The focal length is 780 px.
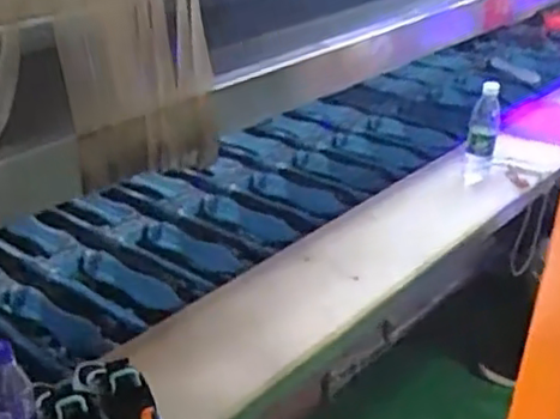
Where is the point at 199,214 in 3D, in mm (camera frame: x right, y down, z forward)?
(-194, 13, 1871)

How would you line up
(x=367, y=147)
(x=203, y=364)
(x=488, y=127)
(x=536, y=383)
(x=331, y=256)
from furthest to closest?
(x=367, y=147), (x=488, y=127), (x=331, y=256), (x=203, y=364), (x=536, y=383)

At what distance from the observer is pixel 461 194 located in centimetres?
183.6

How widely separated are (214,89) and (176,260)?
58.5 cm

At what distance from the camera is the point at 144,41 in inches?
57.46

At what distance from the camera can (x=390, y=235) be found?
5.678ft

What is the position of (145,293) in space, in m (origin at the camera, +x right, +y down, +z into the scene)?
(-0.279, 0.176, 1.602)

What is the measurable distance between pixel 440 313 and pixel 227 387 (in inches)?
41.20

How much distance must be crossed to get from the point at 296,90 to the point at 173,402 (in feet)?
1.899

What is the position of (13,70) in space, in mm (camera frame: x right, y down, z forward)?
(-472, -249, 1353)

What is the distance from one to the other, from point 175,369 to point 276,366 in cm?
16.2

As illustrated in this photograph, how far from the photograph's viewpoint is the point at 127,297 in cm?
159.9

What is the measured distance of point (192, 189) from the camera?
76.12 inches

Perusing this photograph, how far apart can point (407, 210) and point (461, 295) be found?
42.4 cm

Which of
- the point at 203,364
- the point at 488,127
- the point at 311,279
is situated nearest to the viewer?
the point at 203,364

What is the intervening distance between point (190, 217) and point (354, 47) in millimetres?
588

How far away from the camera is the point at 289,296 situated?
1406mm

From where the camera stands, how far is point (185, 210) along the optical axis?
6.105 feet

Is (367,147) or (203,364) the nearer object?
(203,364)

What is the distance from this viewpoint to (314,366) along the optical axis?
1.280 m

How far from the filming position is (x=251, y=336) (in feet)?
4.268

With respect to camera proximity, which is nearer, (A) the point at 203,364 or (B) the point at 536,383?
(B) the point at 536,383

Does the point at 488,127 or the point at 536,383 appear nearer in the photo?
the point at 536,383
